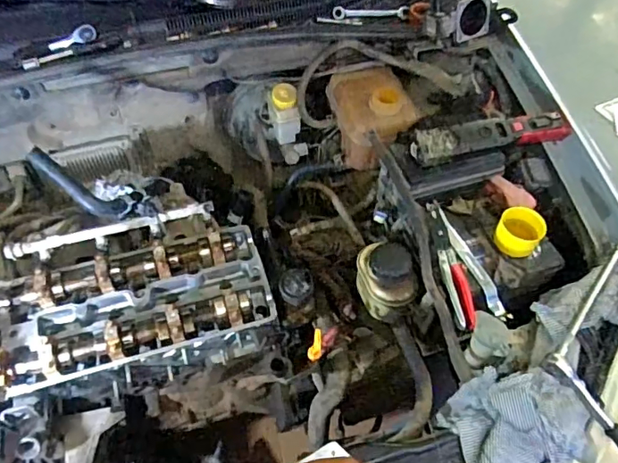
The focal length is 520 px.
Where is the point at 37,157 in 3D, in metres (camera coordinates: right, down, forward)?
(-0.400, -0.109, 0.758)

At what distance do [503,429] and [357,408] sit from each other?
1.678ft

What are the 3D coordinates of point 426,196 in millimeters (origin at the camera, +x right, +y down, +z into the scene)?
(205, -61, 901)

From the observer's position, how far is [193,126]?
1124mm

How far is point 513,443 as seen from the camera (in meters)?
0.665

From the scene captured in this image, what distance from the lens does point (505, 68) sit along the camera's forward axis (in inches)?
40.79

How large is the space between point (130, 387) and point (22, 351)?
0.219m

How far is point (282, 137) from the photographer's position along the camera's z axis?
3.434ft

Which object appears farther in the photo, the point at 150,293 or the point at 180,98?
the point at 180,98

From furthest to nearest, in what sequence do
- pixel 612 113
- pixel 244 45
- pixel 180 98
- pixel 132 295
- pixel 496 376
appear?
1. pixel 612 113
2. pixel 180 98
3. pixel 244 45
4. pixel 132 295
5. pixel 496 376

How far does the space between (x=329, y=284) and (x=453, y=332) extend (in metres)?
0.289

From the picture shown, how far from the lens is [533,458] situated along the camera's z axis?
661 mm

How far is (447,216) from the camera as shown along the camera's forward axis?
0.905 meters

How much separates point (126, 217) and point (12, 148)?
0.287 metres

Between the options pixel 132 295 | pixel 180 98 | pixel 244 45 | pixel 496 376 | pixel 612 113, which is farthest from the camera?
pixel 612 113

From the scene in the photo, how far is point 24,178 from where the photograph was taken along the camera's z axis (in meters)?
1.047

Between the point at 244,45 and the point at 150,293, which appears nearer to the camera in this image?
the point at 150,293

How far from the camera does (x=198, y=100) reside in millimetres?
1084

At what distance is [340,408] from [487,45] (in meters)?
0.839

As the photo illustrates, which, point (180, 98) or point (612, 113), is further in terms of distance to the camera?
point (612, 113)

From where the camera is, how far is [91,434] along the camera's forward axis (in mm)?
880

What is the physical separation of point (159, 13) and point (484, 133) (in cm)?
62.0

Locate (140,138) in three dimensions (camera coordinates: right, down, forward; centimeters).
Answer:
(-36.1, -19.9, 110.2)
